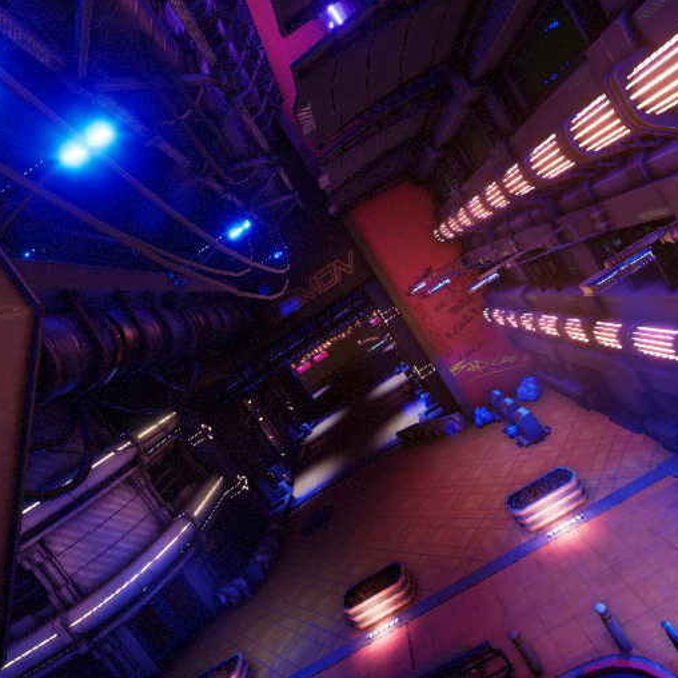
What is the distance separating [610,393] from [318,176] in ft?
42.9

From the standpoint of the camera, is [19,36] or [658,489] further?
[658,489]

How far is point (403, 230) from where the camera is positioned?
21.2m

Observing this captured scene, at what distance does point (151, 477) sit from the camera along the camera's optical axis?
21561 mm

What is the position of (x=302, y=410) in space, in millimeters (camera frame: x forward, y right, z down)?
(50544, -4318, 8528)

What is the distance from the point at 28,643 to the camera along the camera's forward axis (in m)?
16.8

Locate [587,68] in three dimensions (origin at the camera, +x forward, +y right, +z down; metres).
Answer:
(7.31, 4.23, -4.58)

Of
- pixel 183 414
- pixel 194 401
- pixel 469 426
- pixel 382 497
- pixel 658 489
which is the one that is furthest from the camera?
pixel 194 401

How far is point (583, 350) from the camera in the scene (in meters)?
14.6

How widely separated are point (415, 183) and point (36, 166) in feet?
57.5

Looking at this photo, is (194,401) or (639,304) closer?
(639,304)

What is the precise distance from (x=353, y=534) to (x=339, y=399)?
29.0m

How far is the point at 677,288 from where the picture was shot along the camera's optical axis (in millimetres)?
8673

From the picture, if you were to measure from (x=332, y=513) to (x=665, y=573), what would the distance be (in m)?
15.4

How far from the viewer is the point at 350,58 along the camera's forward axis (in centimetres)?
812

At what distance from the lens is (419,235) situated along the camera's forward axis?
21.2m

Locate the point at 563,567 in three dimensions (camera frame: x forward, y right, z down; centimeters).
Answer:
(1093, 589, 599)

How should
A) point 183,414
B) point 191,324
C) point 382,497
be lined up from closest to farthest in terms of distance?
1. point 191,324
2. point 382,497
3. point 183,414

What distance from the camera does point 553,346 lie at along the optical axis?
16.6 m

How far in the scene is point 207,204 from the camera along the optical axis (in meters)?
22.8

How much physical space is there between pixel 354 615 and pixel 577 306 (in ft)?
38.5

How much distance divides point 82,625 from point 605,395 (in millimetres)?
21973

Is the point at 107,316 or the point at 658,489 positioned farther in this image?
the point at 658,489
